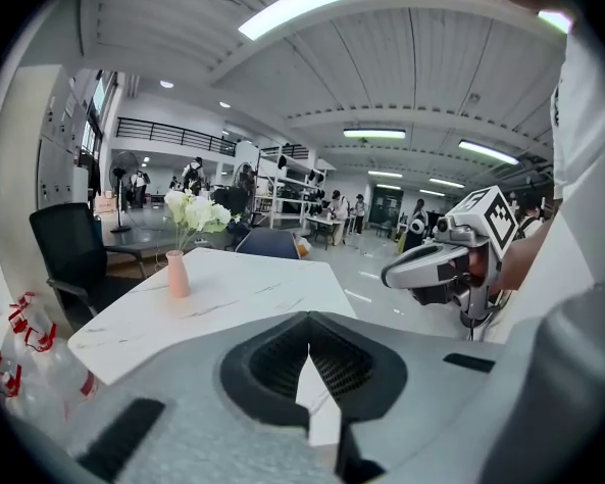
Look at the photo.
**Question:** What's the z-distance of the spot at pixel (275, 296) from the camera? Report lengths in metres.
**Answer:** Around 0.480 m.

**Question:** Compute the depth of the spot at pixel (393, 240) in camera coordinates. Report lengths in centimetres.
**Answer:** Around 497.7 cm.

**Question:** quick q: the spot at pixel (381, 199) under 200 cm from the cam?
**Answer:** No.

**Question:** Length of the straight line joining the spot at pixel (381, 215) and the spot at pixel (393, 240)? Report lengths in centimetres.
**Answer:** Around 97.8 cm.

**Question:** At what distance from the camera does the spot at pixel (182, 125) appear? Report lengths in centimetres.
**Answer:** Around 433.0 cm.

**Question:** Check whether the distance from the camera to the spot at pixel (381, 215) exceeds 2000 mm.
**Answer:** Yes.

